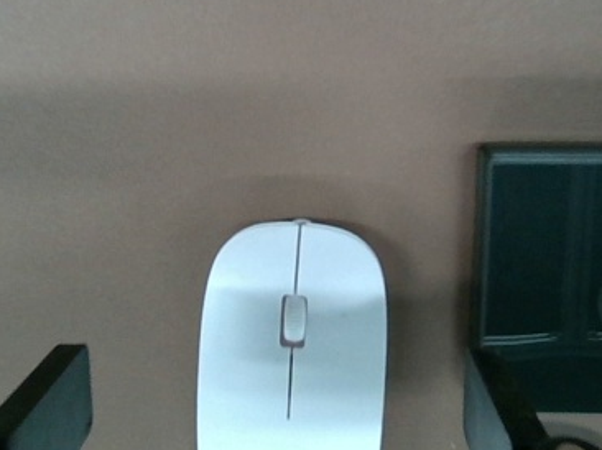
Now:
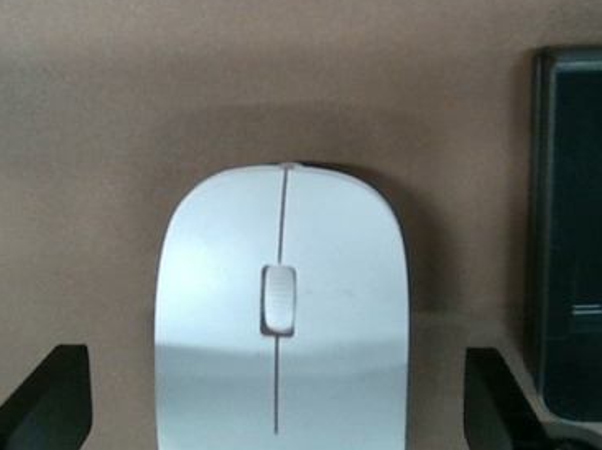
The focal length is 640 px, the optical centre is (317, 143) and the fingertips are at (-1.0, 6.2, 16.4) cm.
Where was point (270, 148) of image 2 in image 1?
[286, 207]
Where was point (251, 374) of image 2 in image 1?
[272, 374]
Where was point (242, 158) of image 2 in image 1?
[265, 214]
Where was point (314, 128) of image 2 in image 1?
[318, 193]
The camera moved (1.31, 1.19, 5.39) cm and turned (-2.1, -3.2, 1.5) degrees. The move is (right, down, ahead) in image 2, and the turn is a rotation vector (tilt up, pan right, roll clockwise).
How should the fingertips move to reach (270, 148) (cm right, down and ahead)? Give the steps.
In image 1: (286, 207)
Lens distortion: small
Without the rotation = (286, 207) rotated by (2.1, 3.2, -1.5) degrees = (323, 184)
Shift in x = 323 - 270 = 53 px
Pixels from centre = 323 - 317 = 6 px
Depth = (focal length * move right - pixels from centre * move ahead) / shift = (640 * 1.31 - 6 * 5.39) / 53 = (838.4 - 32.34) / 53 = 806.06 / 53 = 15.2 cm
Right of the camera = (x - centre x) * depth / focal length = (270 - 317) * 15.2 / 640 = -1.1 cm
Down from the camera = (y - centre y) * depth / focal length = (148 - 143) * 15.2 / 640 = 0.1 cm
From the fingertips = (right, down, depth) - fingertips = (-1.1, 0.1, 15.2) - (-1.0, 6.2, 16.4) = (-0.1, -6.1, -1.2) cm
Is that point where the fingertips would close? no
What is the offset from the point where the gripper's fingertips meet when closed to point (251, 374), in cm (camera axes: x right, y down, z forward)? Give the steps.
In image 1: (272, 374)
Lens distortion: small
Without the rotation = (272, 374) rotated by (2.1, 3.2, -1.5) degrees = (314, 348)
Shift in x = 314 - 251 = 63 px
Pixels from centre = 314 - 317 = -3 px
Depth = (focal length * move right - pixels from centre * move ahead) / shift = (640 * 1.31 - (-3) * 5.39) / 63 = (838.4 - (-16.17)) / 63 = 854.57 / 63 = 13.6 cm
Right of the camera = (x - centre x) * depth / focal length = (251 - 317) * 13.6 / 640 = -1.4 cm
Down from the camera = (y - centre y) * depth / focal length = (374 - 143) * 13.6 / 640 = 4.9 cm
From the fingertips = (right, down, depth) - fingertips = (-1.4, 4.9, 13.6) - (-1.0, 6.2, 16.4) = (-0.4, -1.3, -2.8) cm
Is that point where the fingertips would close? maybe
